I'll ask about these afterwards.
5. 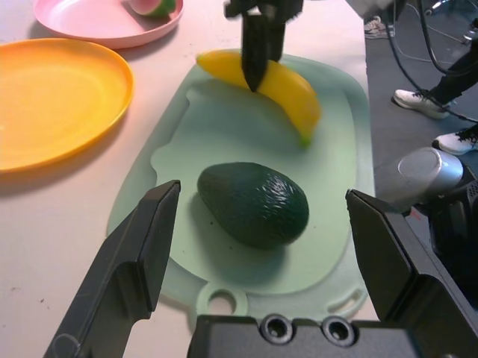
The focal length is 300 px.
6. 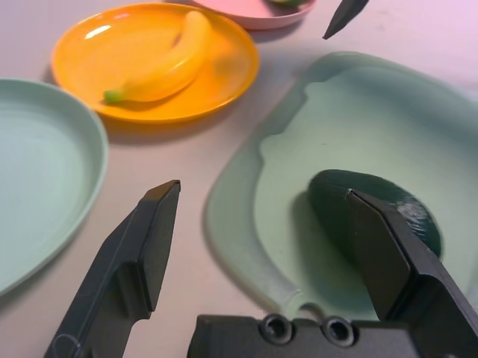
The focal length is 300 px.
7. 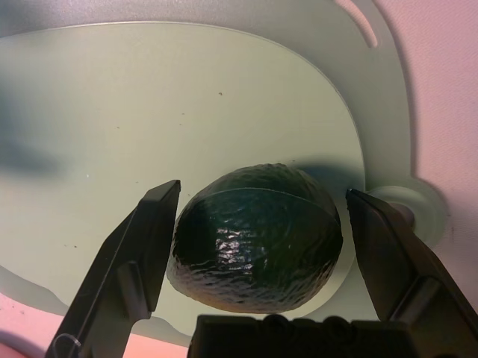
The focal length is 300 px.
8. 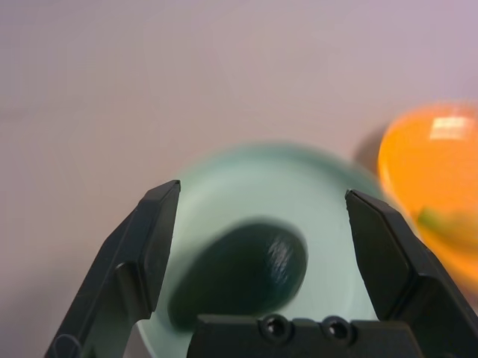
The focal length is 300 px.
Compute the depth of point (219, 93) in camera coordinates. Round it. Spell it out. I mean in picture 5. thirty-three centimetres
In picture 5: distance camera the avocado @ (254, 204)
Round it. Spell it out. eighteen centimetres
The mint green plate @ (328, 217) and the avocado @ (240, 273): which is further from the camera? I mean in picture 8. the mint green plate
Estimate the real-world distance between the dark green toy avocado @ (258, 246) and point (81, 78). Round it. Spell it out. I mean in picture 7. thirteen centimetres
